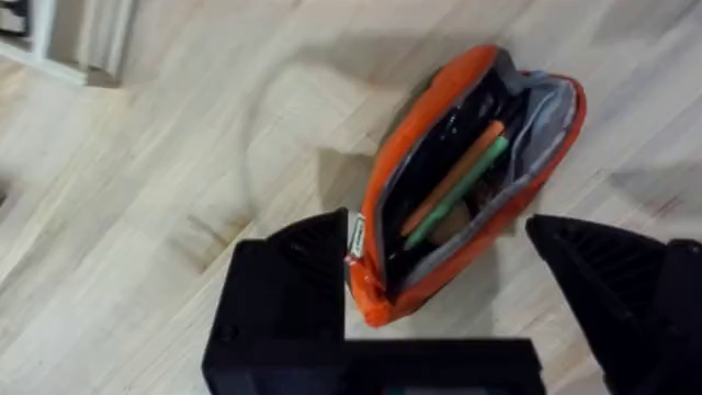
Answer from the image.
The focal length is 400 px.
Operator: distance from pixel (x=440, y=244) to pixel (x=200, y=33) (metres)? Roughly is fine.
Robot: 0.27 m.
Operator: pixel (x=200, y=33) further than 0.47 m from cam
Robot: No.
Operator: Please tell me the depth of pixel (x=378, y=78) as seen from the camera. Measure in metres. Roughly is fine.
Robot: 0.34 m.
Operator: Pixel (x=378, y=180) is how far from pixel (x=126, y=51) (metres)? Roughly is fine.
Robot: 0.25 m.
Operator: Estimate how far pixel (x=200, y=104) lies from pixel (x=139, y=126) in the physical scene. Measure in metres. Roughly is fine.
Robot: 0.06 m.
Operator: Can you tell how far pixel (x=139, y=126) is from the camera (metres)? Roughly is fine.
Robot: 0.36 m.
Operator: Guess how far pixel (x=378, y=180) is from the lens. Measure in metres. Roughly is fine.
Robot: 0.26 m.
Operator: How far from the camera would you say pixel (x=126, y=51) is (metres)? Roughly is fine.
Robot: 0.34 m.
